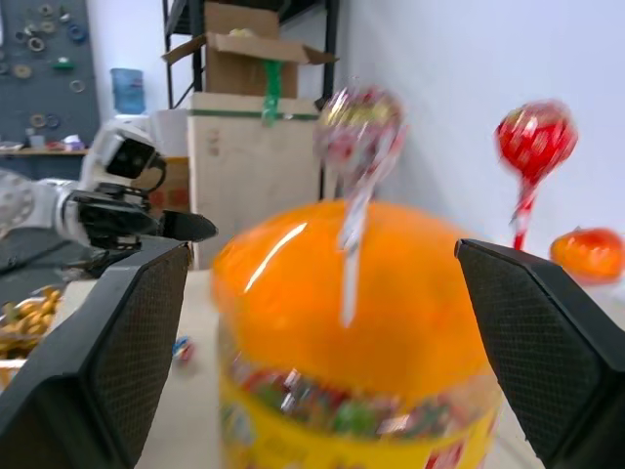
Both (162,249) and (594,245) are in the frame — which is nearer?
(162,249)

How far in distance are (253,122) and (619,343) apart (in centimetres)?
102.8

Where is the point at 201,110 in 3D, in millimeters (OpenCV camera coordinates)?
(-271, -316, 984)

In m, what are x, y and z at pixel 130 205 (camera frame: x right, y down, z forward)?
(-0.160, -0.026, 0.346)

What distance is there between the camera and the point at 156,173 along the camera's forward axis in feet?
1.32

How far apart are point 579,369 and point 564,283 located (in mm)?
17

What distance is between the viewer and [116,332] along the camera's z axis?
0.06 meters

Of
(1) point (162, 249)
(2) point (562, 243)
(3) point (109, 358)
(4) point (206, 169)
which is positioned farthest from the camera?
(4) point (206, 169)

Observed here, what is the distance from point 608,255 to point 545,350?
508mm

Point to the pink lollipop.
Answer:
(358, 121)

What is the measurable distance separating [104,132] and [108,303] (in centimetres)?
34.3

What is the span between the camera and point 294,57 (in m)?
0.97

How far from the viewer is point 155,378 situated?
0.247 feet

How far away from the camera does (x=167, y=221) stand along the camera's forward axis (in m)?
0.37

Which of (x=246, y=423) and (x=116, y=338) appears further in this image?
(x=246, y=423)

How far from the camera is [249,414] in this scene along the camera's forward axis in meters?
0.17

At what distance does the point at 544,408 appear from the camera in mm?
68

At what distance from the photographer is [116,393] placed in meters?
0.06
